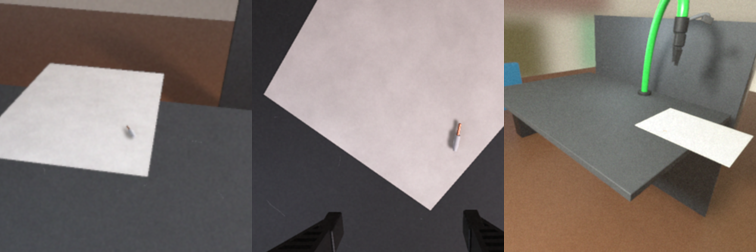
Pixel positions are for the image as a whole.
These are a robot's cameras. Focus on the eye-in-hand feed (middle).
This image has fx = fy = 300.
What's the distance between the gripper's fingertips and the plug?
Answer: 28.1 centimetres
